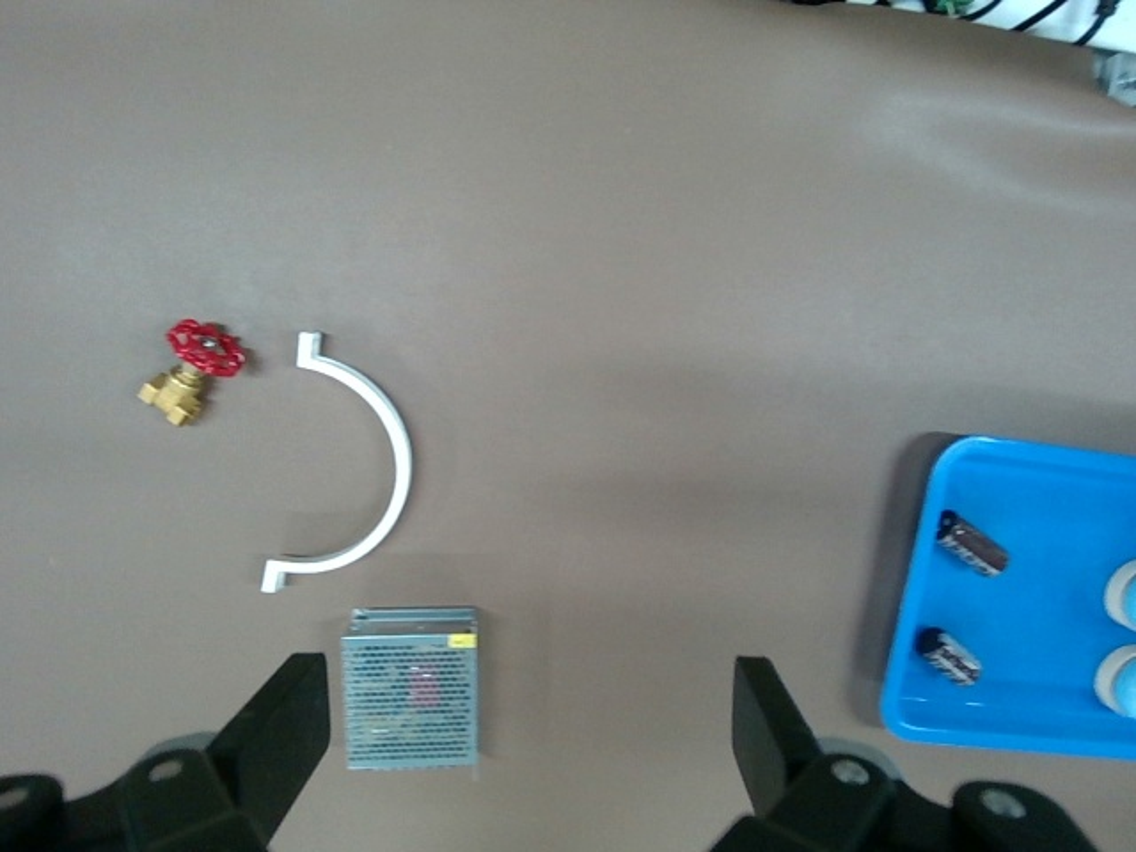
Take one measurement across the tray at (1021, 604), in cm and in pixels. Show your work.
Physical span ≈ 26.8 cm
Edge pixels: (1002, 750), (1028, 442)
Apparent span = √((1028 - 1002)² + (750 - 442)²) = 309 px
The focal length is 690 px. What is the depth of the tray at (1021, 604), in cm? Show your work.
Distance from the camera = focal length × physical span / apparent span = 690 × 26.8 / 309 = 59.8 cm
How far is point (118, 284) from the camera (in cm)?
49.4
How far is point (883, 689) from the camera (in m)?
0.568
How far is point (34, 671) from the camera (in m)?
0.528
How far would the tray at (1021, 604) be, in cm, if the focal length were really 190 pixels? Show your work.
Distance from the camera = focal length × physical span / apparent span = 190 × 26.8 / 309 = 16.5 cm
